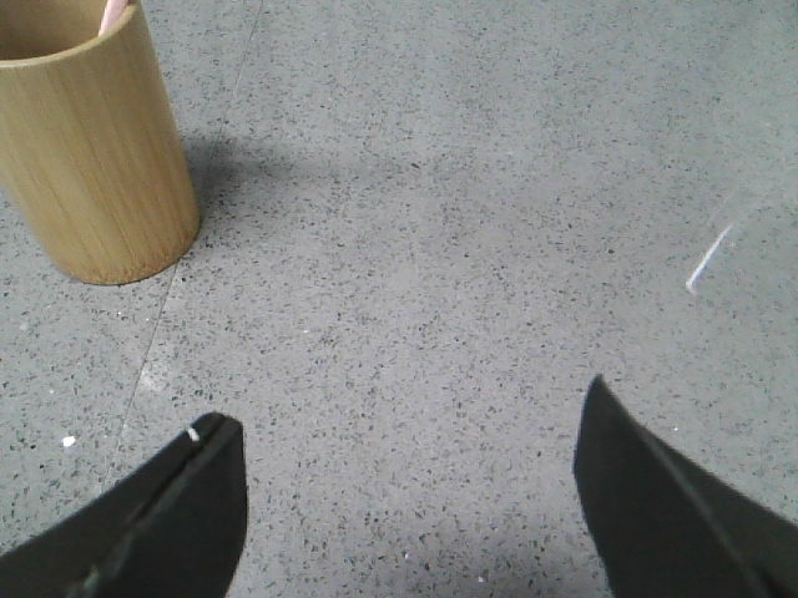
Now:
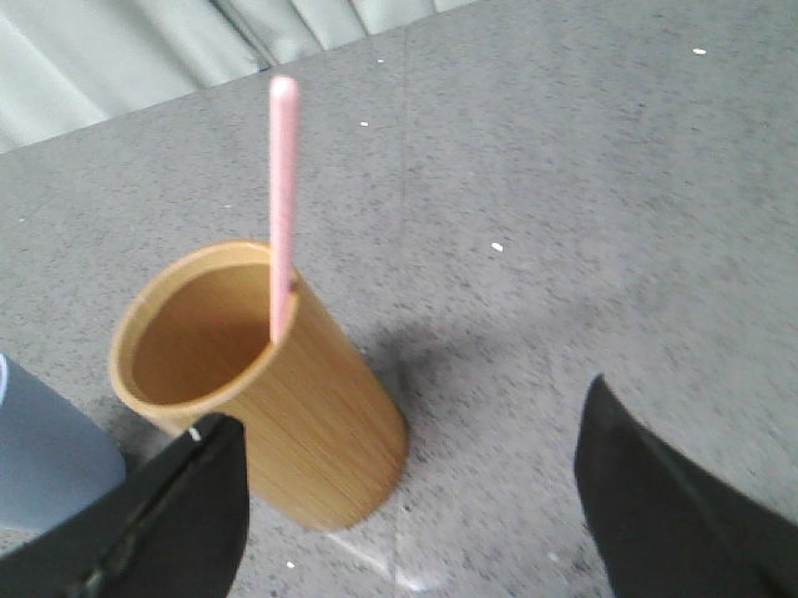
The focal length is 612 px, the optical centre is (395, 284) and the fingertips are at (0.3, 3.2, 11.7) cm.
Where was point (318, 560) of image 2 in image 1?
[80, 305]
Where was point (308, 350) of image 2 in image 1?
[130, 64]
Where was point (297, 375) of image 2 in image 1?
[113, 78]
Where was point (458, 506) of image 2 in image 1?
[232, 284]
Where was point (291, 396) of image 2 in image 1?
[100, 99]
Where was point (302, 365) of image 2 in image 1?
[121, 73]
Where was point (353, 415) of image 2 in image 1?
[155, 163]
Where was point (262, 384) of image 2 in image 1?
[75, 66]
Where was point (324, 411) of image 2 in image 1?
[129, 138]
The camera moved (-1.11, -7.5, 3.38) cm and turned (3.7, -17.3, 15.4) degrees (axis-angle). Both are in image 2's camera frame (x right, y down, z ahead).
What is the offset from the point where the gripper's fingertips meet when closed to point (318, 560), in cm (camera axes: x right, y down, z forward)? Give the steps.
Match in image 1: (80, 305)
Lens distortion: small
With the camera's turn undone = (80, 305) rotated by (-3.7, 17.3, -15.4) degrees = (304, 393)
Parallax in y = 393 - 560 = -167 px
Pixels from centre = 393 - 284 = 109 px
Depth = (focal length * move down - pixels from centre * move ahead) / parallax = (612 * (-7.5) - 109 * 3.38) / (-167) = (-4590 - 368.42) / (-167) = -4958.42 / (-167) = 29.7 cm
Right of the camera: about -3.7 cm
Down from the camera: about 13.2 cm
Offset = (right, down, depth) - fingertips = (-3.7, 13.2, 29.7) - (0.3, 3.2, 11.7) = (-4.0, 10.0, 18.0) cm
Between the fingers? no
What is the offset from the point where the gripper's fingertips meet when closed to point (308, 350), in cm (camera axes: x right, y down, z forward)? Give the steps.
Match in image 1: (130, 64)
Lens distortion: small
With the camera's turn undone = (130, 64) rotated by (-3.7, 17.3, -15.4) degrees = (293, 171)
Parallax in y = 171 - 350 = -179 px
Pixels from centre = 171 - 284 = -113 px
Depth = (focal length * move down - pixels from centre * move ahead) / parallax = (612 * (-7.5) - (-113) * 3.38) / (-179) = (-4590 - (-381.94)) / (-179) = -4208.06 / (-179) = 23.5 cm
Right of the camera = (x - centre x) * depth / focal length = (308 - 395) * 23.5 / 612 = -3.3 cm
Down from the camera = (y - centre y) * depth / focal length = (350 - 284) * 23.5 / 612 = 2.5 cm
Offset = (right, down, depth) - fingertips = (-3.3, 2.5, 23.5) - (0.3, 3.2, 11.7) = (-3.6, -0.7, 11.8) cm
Between the fingers? no
